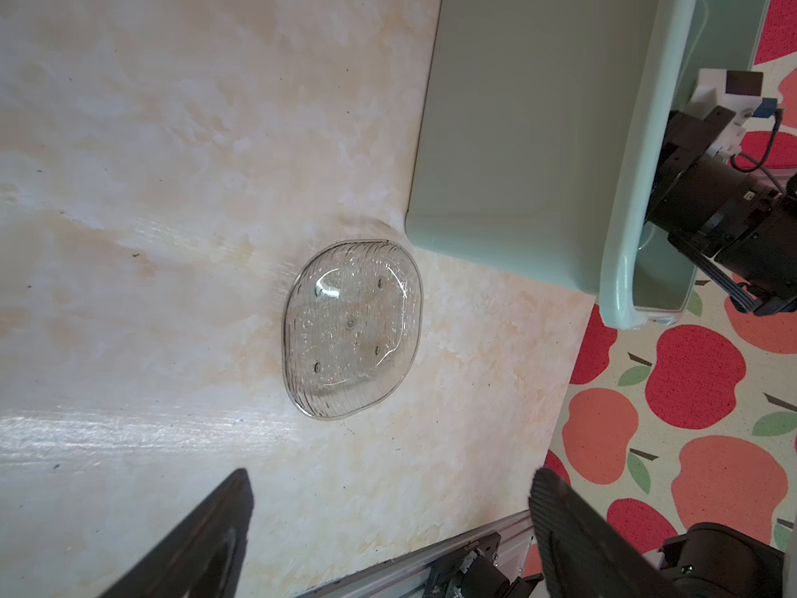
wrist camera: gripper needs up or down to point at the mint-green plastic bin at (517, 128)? up
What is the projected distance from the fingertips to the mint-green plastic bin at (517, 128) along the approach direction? approx. 19.0 centimetres
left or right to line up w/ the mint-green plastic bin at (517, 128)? right
